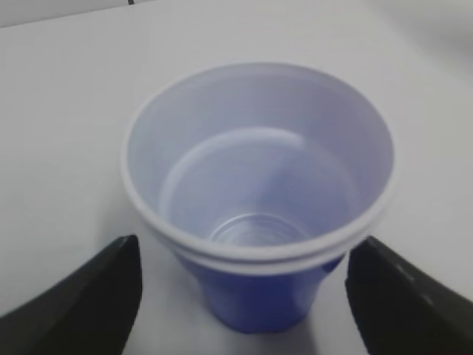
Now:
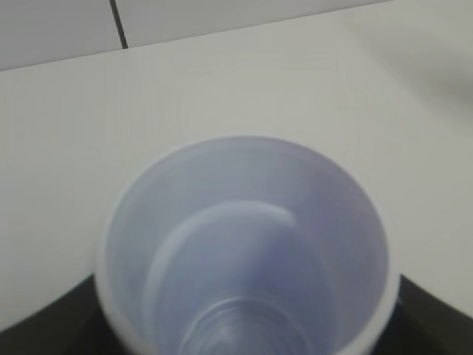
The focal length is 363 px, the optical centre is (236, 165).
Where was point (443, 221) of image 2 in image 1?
[437, 158]
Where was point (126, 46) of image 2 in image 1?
[131, 3]
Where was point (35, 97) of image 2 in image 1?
[45, 50]
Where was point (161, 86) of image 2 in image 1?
[168, 39]
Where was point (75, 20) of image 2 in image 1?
out of view
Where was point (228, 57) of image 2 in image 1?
[233, 12]
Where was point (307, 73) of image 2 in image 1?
[312, 27]
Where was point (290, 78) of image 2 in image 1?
[294, 32]
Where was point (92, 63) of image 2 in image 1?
[99, 18]
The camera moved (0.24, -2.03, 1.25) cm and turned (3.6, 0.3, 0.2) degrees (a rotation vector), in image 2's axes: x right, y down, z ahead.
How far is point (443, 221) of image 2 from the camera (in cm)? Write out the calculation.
Same point in image 1: (437, 158)
Lens distortion: small
Without the rotation = (437, 158) rotated by (-3.6, -0.3, -0.2) degrees = (435, 180)
Shift in y = 180 − 221 = -41 px
Pixels from centre = 180 − 165 = 15 px
Depth = (focal length × move down − pixels from centre × move ahead) / shift = (363 × (-2.03) − 15 × 1.25) / (-41) = (-736.89 − 18.75) / (-41) = -755.64 / (-41) = 18.4 cm
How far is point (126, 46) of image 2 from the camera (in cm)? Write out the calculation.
Same point in image 1: (131, 3)
Lens distortion: small
Without the rotation = (131, 3) rotated by (-3.6, -0.3, -0.2) degrees = (131, 30)
Shift in y = 30 − 46 = -16 px
Pixels from centre = 30 − 165 = -135 px
Depth = (focal length × move down − pixels from centre × move ahead) / shift = (363 × (-2.03) − (-135) × 1.25) / (-16) = (-736.89 − (-168.75)) / (-16) = -568.14 / (-16) = 35.5 cm
